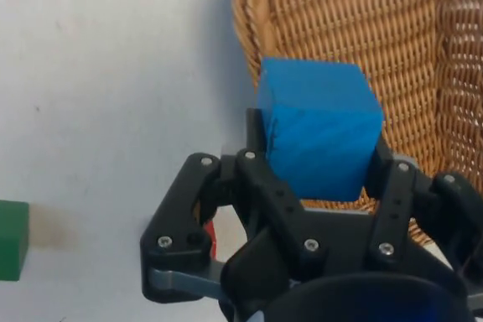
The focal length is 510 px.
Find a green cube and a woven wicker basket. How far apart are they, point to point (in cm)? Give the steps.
Green cube: at (4, 220), depth ≈ 43.1 cm
Woven wicker basket: at (430, 56), depth ≈ 42.9 cm
Difference across the image ≈ 38.2 cm
Depth difference = 43.1 − 42.9 = 0.2 cm
Distance = √(difference across the image² + depth difference²) = √(38.2² + 0.2²) = 38.2 cm
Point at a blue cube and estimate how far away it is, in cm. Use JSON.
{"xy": [323, 113], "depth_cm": 18.4}
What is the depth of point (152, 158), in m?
0.452
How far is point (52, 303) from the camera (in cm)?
53.3
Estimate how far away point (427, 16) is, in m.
0.409
